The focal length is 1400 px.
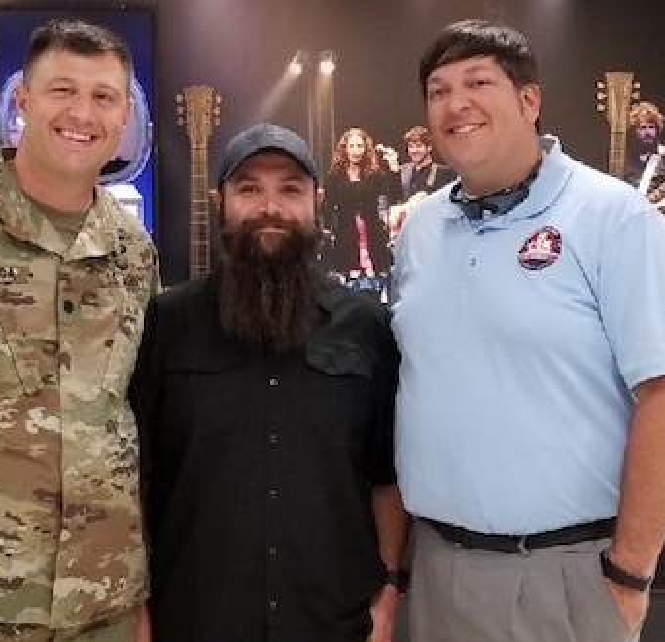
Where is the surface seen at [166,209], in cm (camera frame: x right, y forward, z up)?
(-55, 465, 37)

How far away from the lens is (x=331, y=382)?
2.20 meters

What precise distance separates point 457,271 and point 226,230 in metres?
0.36

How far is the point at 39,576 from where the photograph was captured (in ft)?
6.74

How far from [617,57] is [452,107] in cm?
289

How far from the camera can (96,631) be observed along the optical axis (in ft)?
7.09

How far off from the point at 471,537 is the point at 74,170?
82 cm

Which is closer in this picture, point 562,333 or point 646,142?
point 562,333

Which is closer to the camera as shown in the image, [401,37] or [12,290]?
[12,290]

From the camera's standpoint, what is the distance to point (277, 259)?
215 centimetres

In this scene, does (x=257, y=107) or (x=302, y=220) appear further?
(x=257, y=107)

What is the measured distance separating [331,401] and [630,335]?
0.45 m

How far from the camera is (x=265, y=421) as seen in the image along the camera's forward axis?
7.11 ft

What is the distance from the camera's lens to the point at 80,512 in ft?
6.80

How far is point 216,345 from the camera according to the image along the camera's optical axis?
85.7 inches

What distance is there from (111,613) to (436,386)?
0.61 meters

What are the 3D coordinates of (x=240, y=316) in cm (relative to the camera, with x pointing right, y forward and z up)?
(-14, 214, 1)

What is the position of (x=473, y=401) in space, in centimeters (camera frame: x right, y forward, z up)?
(21, 214, -12)

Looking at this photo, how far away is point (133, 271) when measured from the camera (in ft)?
7.21

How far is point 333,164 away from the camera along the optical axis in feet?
15.6

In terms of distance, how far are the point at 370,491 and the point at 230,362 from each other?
350 mm
